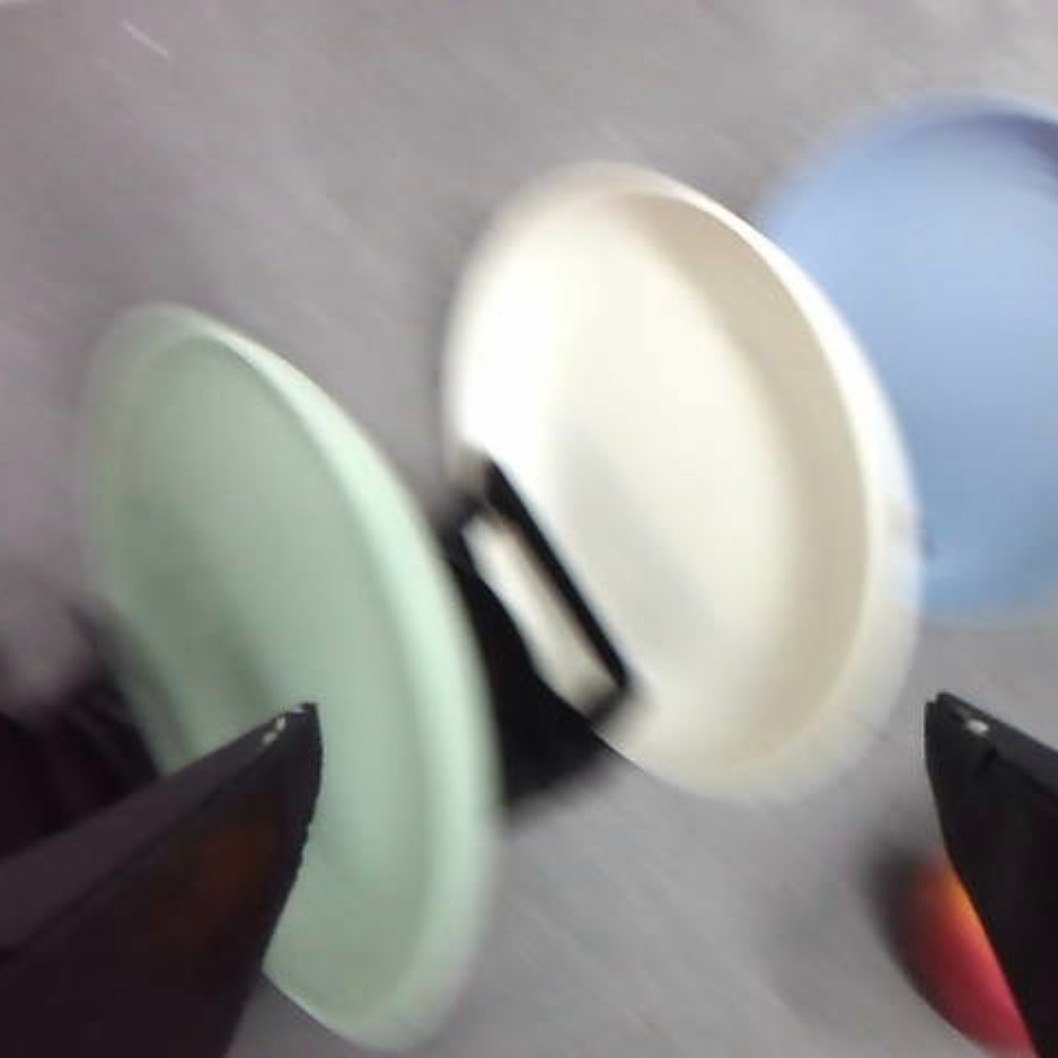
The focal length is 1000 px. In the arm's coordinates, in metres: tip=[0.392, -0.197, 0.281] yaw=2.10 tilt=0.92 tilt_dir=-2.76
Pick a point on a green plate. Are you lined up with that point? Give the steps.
Green plate: pixel (272, 578)
Going straight down, the gripper lands at: (483, 993)
Offset right in the picture: about -0.076 m
Offset up in the picture: about 0.092 m
Picture right, in the arm's axes = (cos(yaw), sin(yaw)) = (cos(2.10), sin(2.10)) = (-0.505, 0.863)
Picture up, in the arm's axes = (-sin(yaw), cos(yaw)) = (-0.863, -0.505)
Move = offset right * picture right + offset up * picture up = -0.076 * (-0.505, 0.863) + 0.092 * (-0.863, -0.505) = (-0.041, -0.112) m
Goal = tip + move = (0.392, -0.197) + (-0.041, -0.112) = (0.351, -0.309) m
Length of the move = sqrt((-0.041)^2 + (-0.112)^2) = 0.119 m
Lined up (within 0.02 m)? 0.119 >= 0.02, so no
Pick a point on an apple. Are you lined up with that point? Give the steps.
Apple: pixel (953, 959)
Going straight down, the gripper lands at: (483, 993)
Offset right in the picture: about 0.162 m
Offset up in the picture: about 0.010 m
Picture right, in the arm's axes = (cos(yaw), sin(yaw)) = (cos(2.10), sin(2.10)) = (-0.505, 0.863)
Picture up, in the arm's axes = (-sin(yaw), cos(yaw)) = (-0.863, -0.505)
Move = offset right * picture right + offset up * picture up = 0.162 * (-0.505, 0.863) + 0.010 * (-0.863, -0.505) = (-0.090, 0.135) m
Goal = tip + move = (0.392, -0.197) + (-0.090, 0.135) = (0.302, -0.062) m
Length of the move = sqrt((-0.090)^2 + 0.135^2) = 0.162 m
Lined up (within 0.02 m)? 0.162 >= 0.02, so no
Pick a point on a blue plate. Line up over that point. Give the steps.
Blue plate: pixel (1017, 281)
Going straight down, the gripper lands at: (483, 993)
Offset right in the picture: about 0.183 m
Offset up in the picture: about 0.245 m
Picture right, in the arm's axes = (cos(yaw), sin(yaw)) = (cos(2.10), sin(2.10)) = (-0.505, 0.863)
Picture up, in the arm's axes = (-sin(yaw), cos(yaw)) = (-0.863, -0.505)
Move = offset right * picture right + offset up * picture up = 0.183 * (-0.505, 0.863) + 0.245 * (-0.863, -0.505) = (-0.304, 0.034) m
Goal = tip + move = (0.392, -0.197) + (-0.304, 0.034) = (0.088, -0.163) m
Length of the move = sqrt((-0.304)^2 + 0.034^2) = 0.306 m
Lined up already (within 0.02 m)? 0.306 >= 0.02, so no
